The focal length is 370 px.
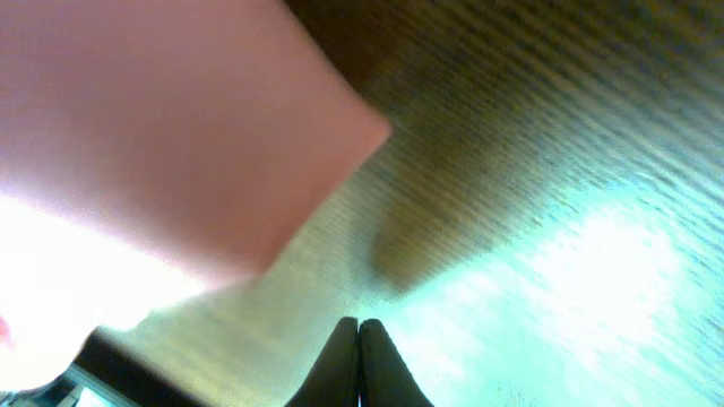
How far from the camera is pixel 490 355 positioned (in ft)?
0.304

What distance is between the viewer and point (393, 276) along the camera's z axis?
3.52 inches

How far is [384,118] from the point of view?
0.215 ft

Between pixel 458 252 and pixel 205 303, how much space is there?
0.352ft

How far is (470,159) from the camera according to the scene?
6.4 cm

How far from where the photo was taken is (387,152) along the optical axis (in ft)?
0.228

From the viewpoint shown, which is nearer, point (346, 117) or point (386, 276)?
point (346, 117)

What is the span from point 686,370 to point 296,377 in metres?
0.124

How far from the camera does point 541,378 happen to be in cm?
9.0

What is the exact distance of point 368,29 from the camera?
0.058 meters

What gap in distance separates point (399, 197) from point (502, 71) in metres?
0.031

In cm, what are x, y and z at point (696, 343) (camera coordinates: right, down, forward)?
(6.3, 2.6, 6.8)

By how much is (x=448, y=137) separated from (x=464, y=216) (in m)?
0.017

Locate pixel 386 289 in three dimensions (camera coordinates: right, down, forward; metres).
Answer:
(0.007, 0.022, 0.094)

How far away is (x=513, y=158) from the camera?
61mm

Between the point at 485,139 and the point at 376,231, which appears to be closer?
the point at 485,139

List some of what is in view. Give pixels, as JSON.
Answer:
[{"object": "pink shirt", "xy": [171, 136]}]

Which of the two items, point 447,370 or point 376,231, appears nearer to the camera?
point 376,231
